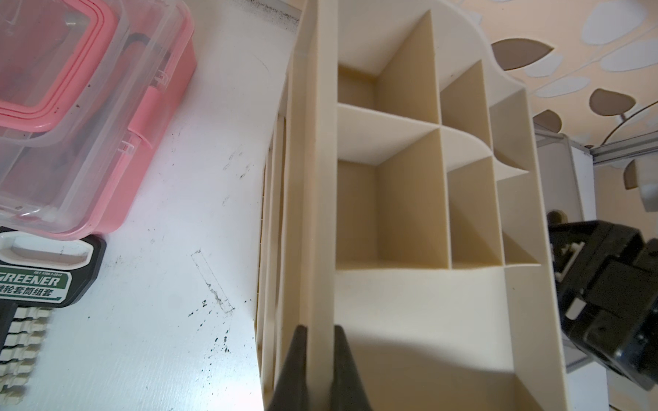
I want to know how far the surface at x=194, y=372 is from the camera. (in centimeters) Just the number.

29.3

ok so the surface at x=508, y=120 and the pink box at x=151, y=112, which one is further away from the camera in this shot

pink box at x=151, y=112

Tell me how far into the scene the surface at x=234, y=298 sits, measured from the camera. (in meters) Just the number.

0.317

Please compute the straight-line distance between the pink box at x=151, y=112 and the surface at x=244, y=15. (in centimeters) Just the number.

23.6

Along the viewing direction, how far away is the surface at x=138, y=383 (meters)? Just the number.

0.273

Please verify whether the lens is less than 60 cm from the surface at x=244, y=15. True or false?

True

